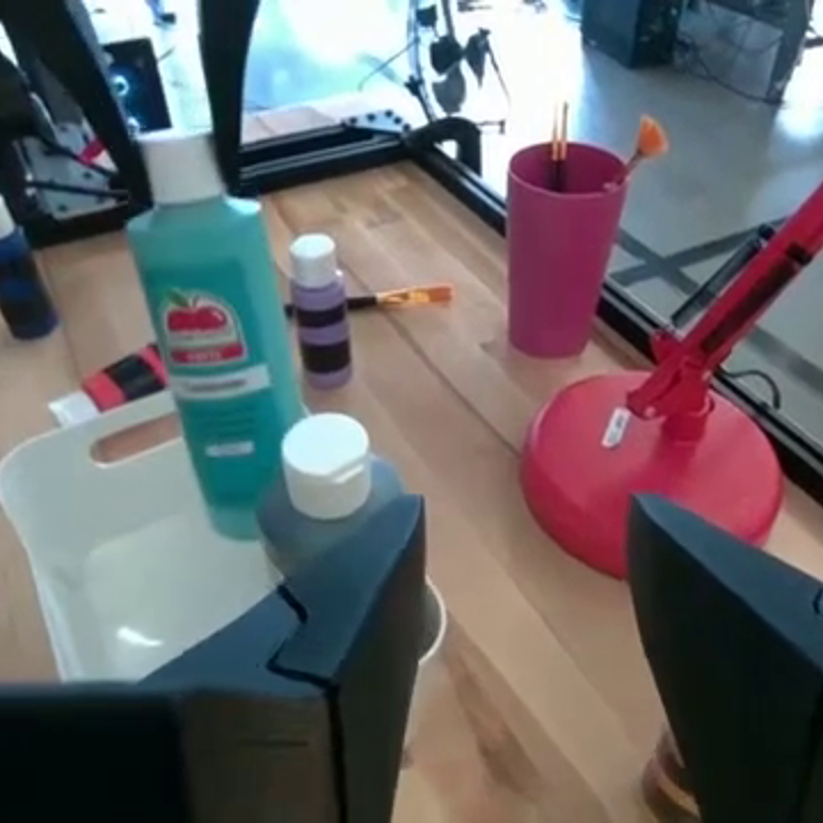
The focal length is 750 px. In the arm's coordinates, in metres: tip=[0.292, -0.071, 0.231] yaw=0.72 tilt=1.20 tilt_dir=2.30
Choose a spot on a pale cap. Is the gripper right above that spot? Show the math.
Pale cap: pixel (328, 485)
Spot straight below the gripper: below the picture
Gap right in the picture ≈ -0.056 m
Gap up in the picture ≈ 0.082 m
Picture right, in the arm's axes = (cos(yaw), sin(yaw)) = (cos(0.72), sin(0.72)) = (0.752, 0.659)
Picture up, in the arm's axes = (-sin(yaw), cos(yaw)) = (-0.659, 0.752)
Move = gap right × picture right + gap up × picture up = -0.056 × (0.752, 0.659) + 0.082 × (-0.659, 0.752) = (-0.096, 0.025) m
Target = tip + move = (0.292, -0.071) + (-0.096, 0.025) = (0.196, -0.046) m
Length of the move = √((-0.096)² + 0.025²) = 0.099 m
Lined up (within 0.02 m)? 0.099 ≥ 0.02, so no
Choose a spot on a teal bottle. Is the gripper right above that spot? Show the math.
Teal bottle: pixel (206, 344)
Spot straight below the gripper: below the picture
Gap right in the picture ≈ -0.109 m
Gap up in the picture ≈ 0.146 m
Picture right, in the arm's axes = (cos(yaw), sin(yaw)) = (cos(0.72), sin(0.72)) = (0.752, 0.659)
Picture up, in the arm's axes = (-sin(yaw), cos(yaw)) = (-0.659, 0.752)
Move = gap right × picture right + gap up × picture up = -0.109 × (0.752, 0.659) + 0.146 × (-0.659, 0.752) = (-0.178, 0.038) m
Target = tip + move = (0.292, -0.071) + (-0.178, 0.038) = (0.114, -0.033) m
Length of the move = √((-0.178)² + 0.038²) = 0.182 m
Lined up (within 0.02 m)? 0.182 ≥ 0.02, so no
